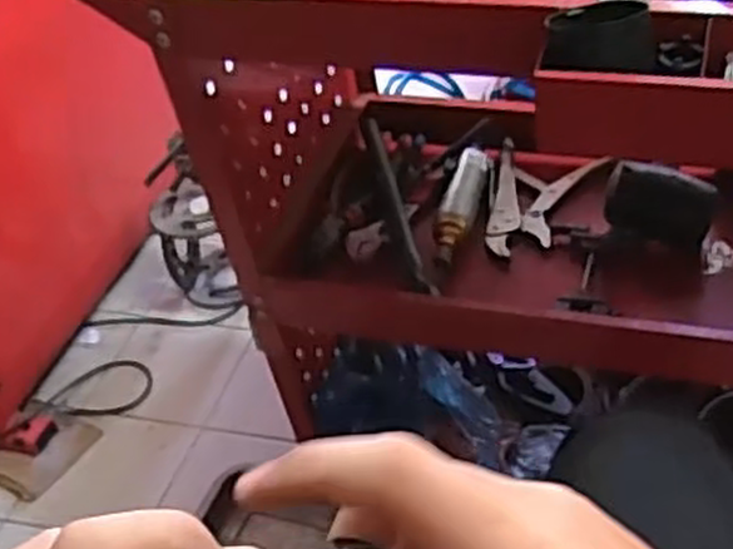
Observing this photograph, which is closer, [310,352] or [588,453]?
[588,453]

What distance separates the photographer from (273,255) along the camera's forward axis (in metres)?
0.948

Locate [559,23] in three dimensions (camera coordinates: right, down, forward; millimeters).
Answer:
(121, -155, 600)

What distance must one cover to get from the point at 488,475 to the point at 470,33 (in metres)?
0.947

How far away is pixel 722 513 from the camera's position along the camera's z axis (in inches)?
21.50

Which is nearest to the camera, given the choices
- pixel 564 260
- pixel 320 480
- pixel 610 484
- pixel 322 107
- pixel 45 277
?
pixel 320 480

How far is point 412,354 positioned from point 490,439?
0.137m

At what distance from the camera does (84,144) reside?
1.389 m

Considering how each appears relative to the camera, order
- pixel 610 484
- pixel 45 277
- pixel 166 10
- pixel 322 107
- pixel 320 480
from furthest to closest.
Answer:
pixel 45 277, pixel 322 107, pixel 166 10, pixel 610 484, pixel 320 480

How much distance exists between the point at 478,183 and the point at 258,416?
0.460 metres

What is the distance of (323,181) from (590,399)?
0.416 m

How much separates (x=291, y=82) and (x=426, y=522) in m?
0.826

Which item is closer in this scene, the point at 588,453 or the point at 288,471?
the point at 288,471

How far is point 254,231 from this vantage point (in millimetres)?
918

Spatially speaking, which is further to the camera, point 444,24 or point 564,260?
point 444,24

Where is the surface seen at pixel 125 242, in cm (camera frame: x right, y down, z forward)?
(-36.5, -4.5, 151.5)

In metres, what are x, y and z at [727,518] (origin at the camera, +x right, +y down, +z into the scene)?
(0.217, 0.146, 0.544)

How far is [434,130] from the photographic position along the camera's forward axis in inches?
44.68

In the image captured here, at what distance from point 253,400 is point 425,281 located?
467 millimetres

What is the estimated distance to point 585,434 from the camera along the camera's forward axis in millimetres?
628

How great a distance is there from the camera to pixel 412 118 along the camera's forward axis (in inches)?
44.58

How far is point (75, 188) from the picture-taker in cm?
140.3

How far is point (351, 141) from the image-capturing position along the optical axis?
1.106 metres
